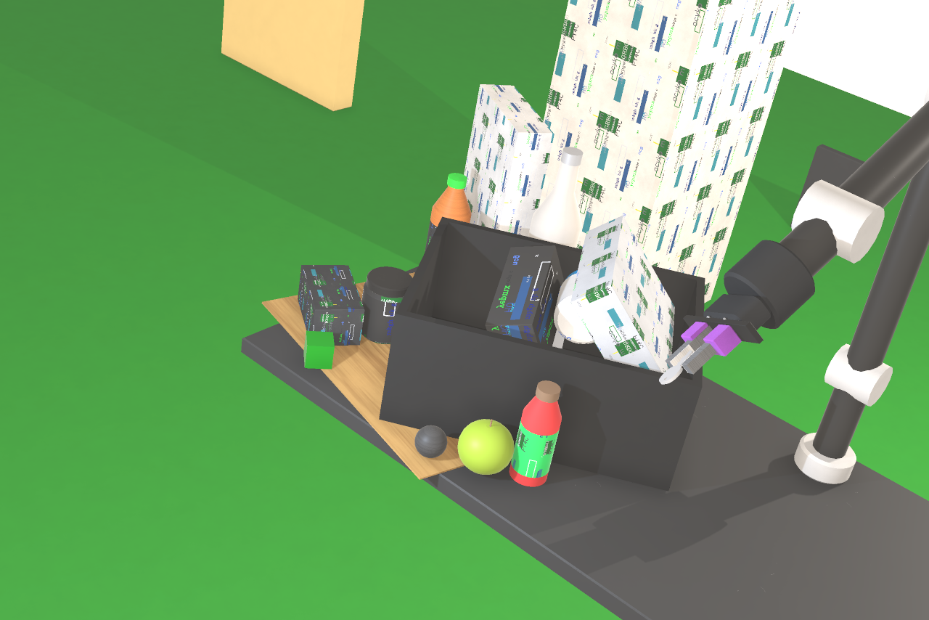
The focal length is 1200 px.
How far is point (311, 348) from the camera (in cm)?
168.8
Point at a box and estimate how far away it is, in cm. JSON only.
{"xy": [331, 303], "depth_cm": 174.5}
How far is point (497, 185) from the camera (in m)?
1.84
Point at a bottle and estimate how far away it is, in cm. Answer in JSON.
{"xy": [537, 436], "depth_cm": 152.2}
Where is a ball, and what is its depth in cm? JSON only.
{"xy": [430, 441], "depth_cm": 155.0}
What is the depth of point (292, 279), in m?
3.56
